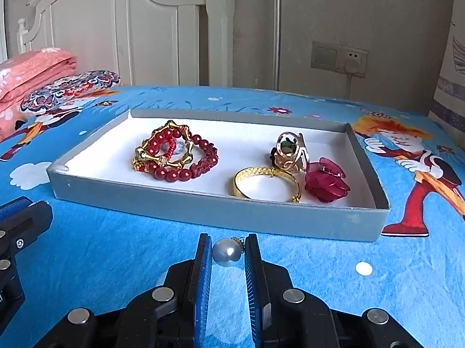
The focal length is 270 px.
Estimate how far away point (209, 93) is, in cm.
52.1
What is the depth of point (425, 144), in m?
0.349
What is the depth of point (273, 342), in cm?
6.3
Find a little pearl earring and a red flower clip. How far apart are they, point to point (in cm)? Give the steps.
Little pearl earring: pixel (226, 252), depth ~ 12.0 cm
Red flower clip: pixel (325, 177), depth ~ 21.8 cm
Offset across the image ~ 8.9 cm
Depth offset = 21.8 - 12.0 = 9.8 cm
Total distance = sqrt(offset across the image**2 + depth offset**2) = sqrt(8.9**2 + 9.8**2) = 13.2 cm
